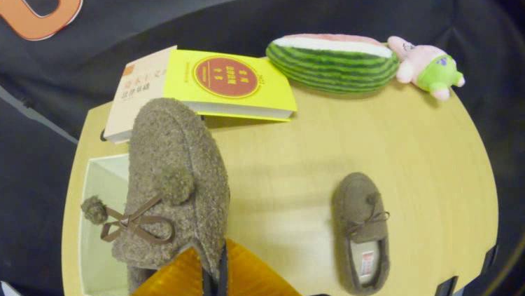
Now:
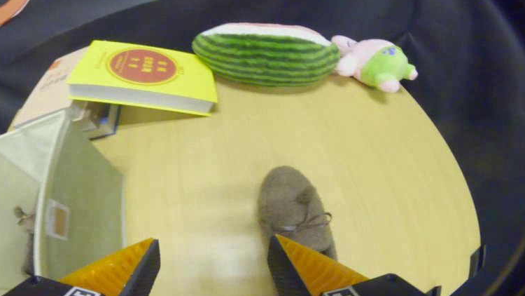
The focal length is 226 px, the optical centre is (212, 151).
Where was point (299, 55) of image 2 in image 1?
[367, 69]
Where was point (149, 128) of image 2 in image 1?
[236, 133]
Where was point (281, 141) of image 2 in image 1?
[351, 146]
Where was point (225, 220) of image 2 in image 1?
[309, 215]
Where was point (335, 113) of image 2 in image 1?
[394, 119]
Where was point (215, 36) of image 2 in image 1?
[292, 49]
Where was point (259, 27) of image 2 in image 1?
[330, 40]
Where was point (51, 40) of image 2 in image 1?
[116, 45]
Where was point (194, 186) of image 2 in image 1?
[284, 187]
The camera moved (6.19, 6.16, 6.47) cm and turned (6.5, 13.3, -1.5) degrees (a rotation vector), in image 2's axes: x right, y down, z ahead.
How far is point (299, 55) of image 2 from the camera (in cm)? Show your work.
Same point in image 1: (367, 69)
Lens distortion: too large to triangulate
Depth by eye ≈ 34.0 cm
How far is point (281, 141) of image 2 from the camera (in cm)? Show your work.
Same point in image 1: (351, 146)
Lens distortion: too large to triangulate
Depth by eye ≈ 36.8 cm
